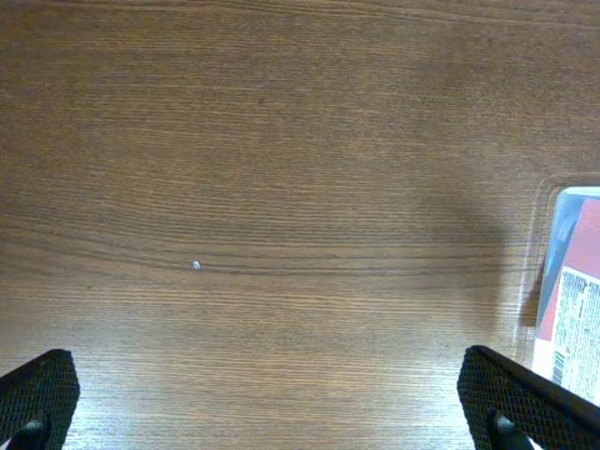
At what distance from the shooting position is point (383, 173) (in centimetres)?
26.9

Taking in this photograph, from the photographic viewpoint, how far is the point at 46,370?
0.260ft

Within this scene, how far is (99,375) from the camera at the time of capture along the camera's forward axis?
277 mm

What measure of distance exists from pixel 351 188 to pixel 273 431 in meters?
0.18

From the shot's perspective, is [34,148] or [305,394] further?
[305,394]

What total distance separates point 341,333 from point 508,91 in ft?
0.63

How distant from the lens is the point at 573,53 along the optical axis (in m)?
0.27

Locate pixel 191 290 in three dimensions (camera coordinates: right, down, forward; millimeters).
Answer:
(-74, 45, 272)

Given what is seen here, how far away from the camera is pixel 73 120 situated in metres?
0.25

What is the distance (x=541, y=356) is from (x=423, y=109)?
0.18 meters

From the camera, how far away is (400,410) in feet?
0.97

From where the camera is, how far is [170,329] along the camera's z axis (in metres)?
0.28

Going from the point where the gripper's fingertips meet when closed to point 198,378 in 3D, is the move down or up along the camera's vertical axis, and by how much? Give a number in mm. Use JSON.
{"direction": "down", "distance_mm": 75}

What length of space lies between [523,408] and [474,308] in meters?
0.23

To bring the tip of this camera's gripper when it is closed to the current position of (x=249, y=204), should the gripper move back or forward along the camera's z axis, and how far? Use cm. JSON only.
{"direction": "forward", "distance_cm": 17.2}

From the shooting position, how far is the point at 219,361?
0.28m

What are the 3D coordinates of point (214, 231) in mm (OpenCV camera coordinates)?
(-57, 5, 267)

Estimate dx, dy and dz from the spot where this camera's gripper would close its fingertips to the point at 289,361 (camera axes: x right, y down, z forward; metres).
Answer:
(0.000, 0.062, 0.190)

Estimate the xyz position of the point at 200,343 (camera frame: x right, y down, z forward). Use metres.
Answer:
(-0.070, 0.082, 0.278)

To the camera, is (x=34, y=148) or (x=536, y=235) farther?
(x=536, y=235)

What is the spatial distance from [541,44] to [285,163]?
17.7 centimetres

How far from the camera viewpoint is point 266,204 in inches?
10.52

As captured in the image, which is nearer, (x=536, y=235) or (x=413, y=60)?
(x=413, y=60)

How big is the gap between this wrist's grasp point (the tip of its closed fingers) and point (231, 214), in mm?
180

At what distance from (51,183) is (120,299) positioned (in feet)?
0.29
